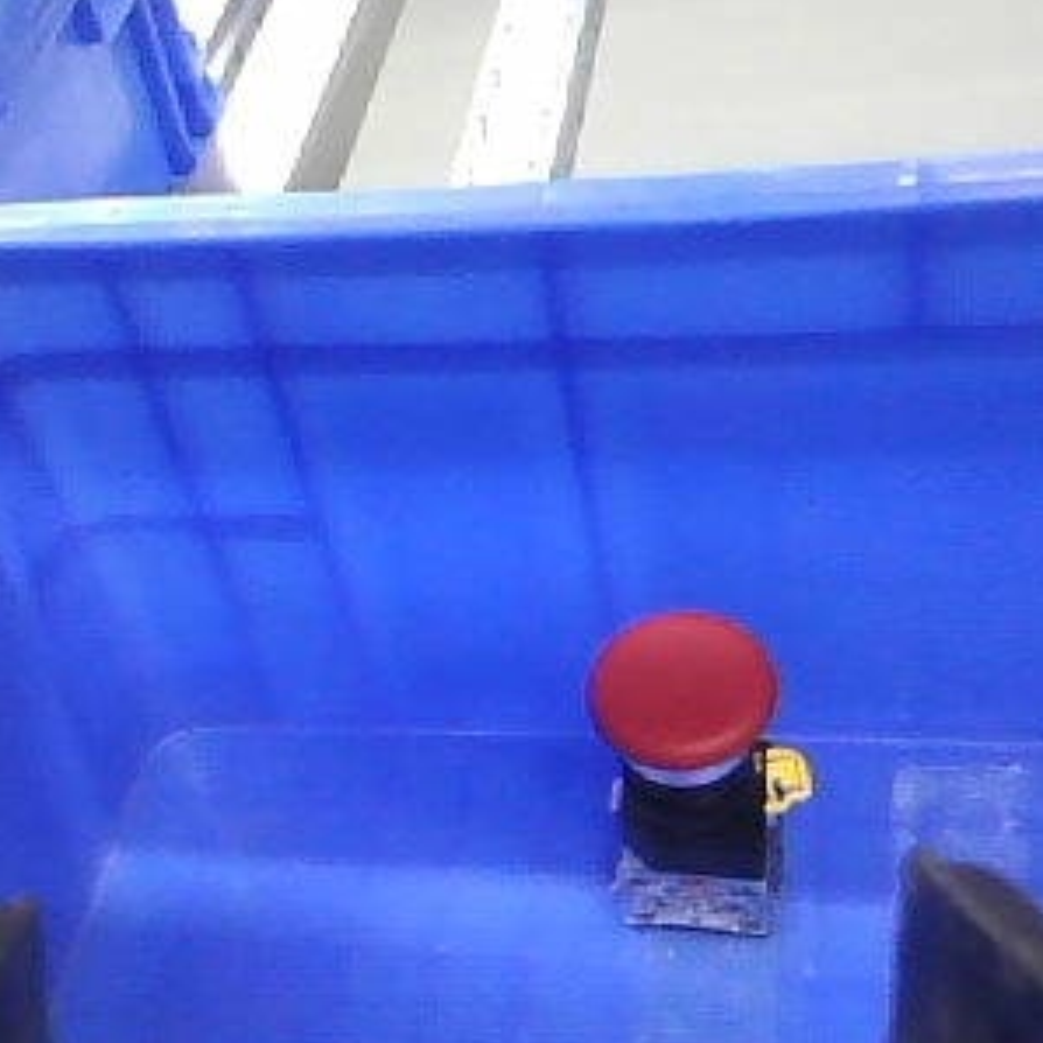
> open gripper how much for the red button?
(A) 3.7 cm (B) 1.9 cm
A
